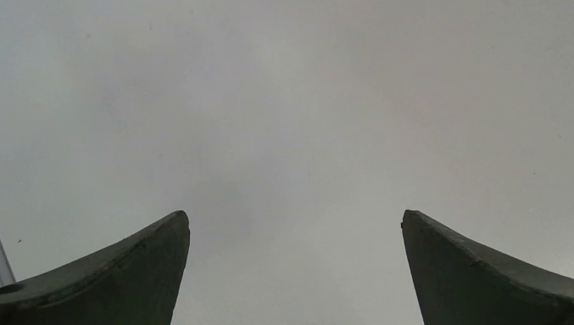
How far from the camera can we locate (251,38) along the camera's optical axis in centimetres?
36.5

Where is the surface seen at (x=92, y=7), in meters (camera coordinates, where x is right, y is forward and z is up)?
(-0.211, 0.410, 0.168)

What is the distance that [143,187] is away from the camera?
350 millimetres

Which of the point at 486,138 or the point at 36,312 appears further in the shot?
the point at 486,138

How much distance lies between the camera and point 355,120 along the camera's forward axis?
0.33m

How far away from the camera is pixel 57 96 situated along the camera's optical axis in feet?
1.29

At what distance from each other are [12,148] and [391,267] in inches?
15.56

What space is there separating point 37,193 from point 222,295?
218 millimetres

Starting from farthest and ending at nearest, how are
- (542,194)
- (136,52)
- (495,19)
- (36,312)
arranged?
(136,52) → (495,19) → (542,194) → (36,312)

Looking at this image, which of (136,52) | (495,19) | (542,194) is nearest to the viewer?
(542,194)

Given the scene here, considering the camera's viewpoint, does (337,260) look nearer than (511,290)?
No

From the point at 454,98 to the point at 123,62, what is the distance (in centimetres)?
32.5

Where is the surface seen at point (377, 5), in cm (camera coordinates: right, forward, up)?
(8.6, 34.8, 14.8)

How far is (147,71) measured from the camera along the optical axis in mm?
379

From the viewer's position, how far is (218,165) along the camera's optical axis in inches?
13.43

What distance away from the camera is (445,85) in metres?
0.32

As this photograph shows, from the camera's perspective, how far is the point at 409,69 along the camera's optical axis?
32.7cm

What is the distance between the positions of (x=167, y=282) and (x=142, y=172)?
251 mm

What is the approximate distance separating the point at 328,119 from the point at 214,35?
0.15 m

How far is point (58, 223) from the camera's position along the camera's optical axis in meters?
0.36

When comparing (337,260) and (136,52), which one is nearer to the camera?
(337,260)

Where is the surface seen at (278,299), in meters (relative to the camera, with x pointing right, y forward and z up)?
(-0.007, 0.304, -0.116)

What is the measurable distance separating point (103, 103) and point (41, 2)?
15.5cm
